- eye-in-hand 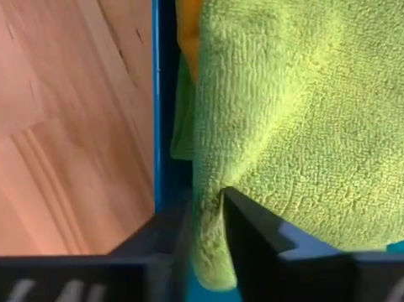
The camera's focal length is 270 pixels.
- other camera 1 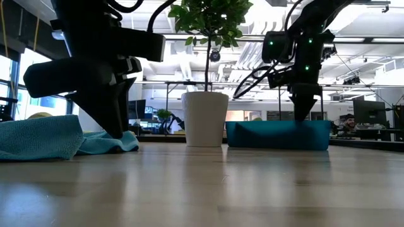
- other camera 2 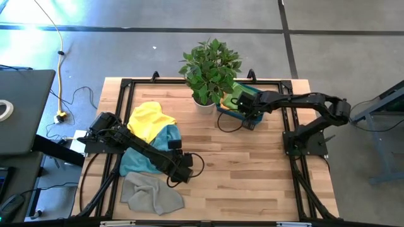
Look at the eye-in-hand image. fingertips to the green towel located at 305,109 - 6 cm.
